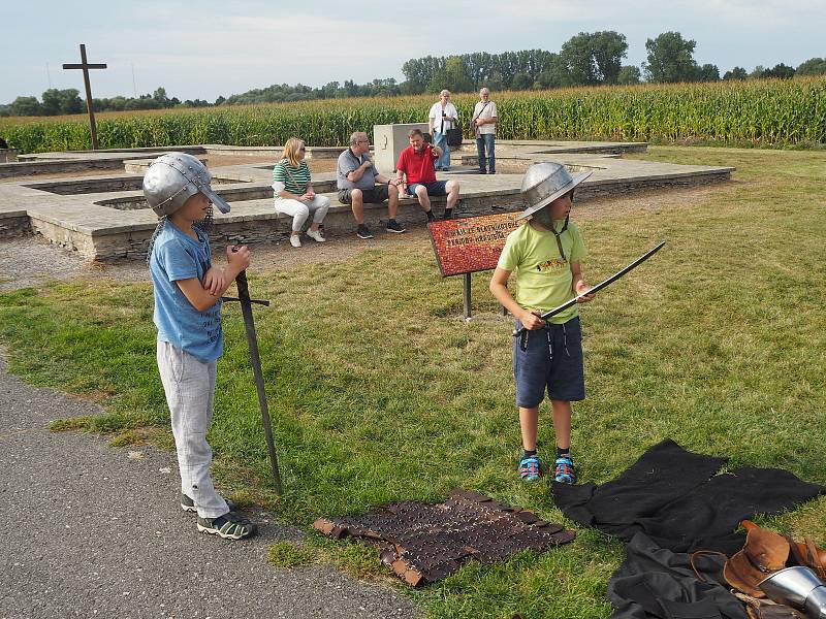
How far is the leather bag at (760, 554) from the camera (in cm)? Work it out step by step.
Opposite edges: (771, 530), (743, 593)
Real size ≈ 24.9 cm
Apparent size = √((771 - 743)² + (593 - 530)²) = 69 px
Focal length ≈ 790 px
Distance from the camera = focal length · real size / apparent size = 790 · 24.9 / 69 = 285.1 cm
